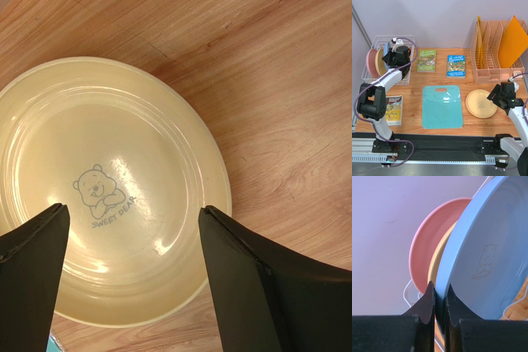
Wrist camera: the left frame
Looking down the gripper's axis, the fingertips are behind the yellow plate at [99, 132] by 9 cm.
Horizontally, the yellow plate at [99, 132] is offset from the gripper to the left.
